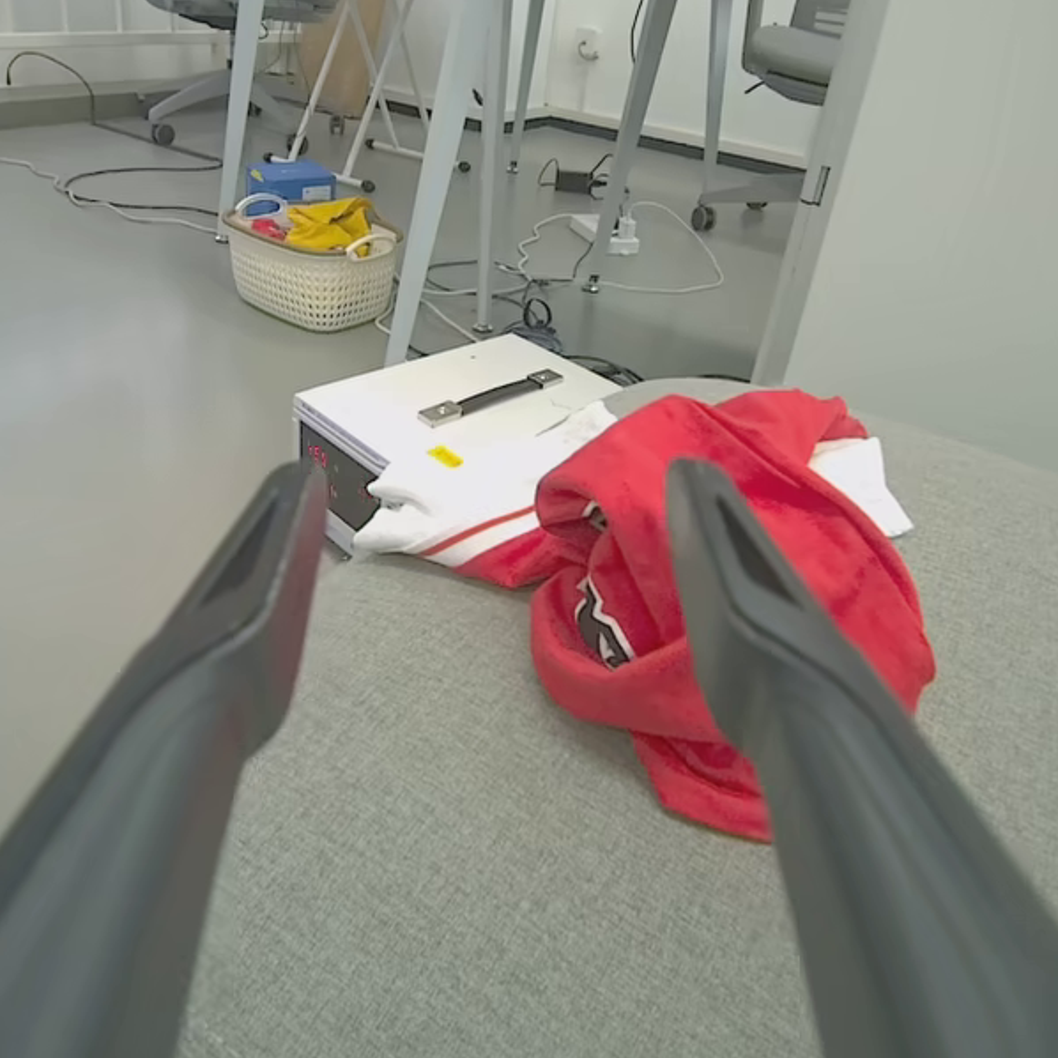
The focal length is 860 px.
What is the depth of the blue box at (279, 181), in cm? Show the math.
True span ≈ 16.2 cm
Edges: (246, 181), (335, 181)
Span in the image = 335 - 246 = 89 px
Distance = focal length * true span / span in the image = 860 * 16.2 / 89 = 156.5 cm
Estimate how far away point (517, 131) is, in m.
2.635
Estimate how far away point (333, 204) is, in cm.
150.4
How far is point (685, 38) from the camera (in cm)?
272.7
